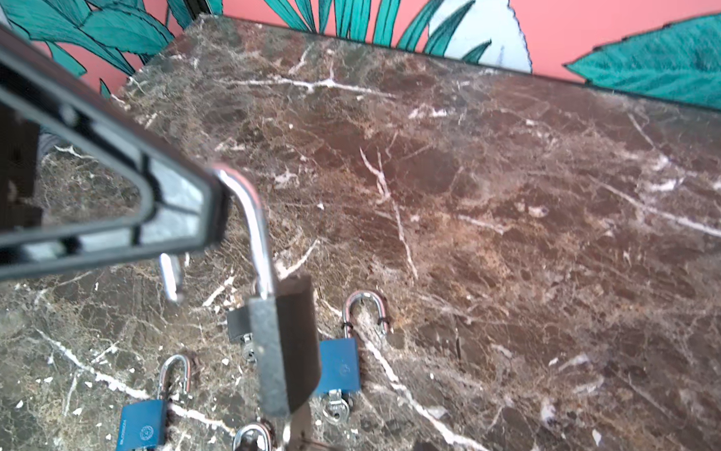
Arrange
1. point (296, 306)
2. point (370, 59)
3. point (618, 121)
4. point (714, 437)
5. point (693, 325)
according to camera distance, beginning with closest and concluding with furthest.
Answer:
point (296, 306), point (714, 437), point (693, 325), point (618, 121), point (370, 59)

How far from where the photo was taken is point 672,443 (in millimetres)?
227

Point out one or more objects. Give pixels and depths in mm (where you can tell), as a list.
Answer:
- key [300, 439]
- dark grey padlock [285, 344]: 77 mm

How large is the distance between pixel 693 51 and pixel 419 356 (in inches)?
15.47

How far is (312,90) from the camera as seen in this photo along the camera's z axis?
48.9 cm

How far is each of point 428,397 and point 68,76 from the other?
266mm

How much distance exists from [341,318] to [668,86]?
420mm

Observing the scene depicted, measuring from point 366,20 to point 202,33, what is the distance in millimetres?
305

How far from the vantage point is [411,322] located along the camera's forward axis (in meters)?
0.29

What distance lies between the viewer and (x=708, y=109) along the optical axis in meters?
0.38

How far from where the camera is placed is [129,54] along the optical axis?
62.7cm

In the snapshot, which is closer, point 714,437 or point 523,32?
point 714,437

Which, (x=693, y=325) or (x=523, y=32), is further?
(x=523, y=32)

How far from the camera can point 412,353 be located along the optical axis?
0.28 meters

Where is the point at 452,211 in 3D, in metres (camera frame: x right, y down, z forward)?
(0.087, -0.010, 0.349)

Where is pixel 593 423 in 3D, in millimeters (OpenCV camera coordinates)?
(158, 127, 238)

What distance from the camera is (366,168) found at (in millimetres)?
396

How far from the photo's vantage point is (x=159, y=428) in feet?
0.83
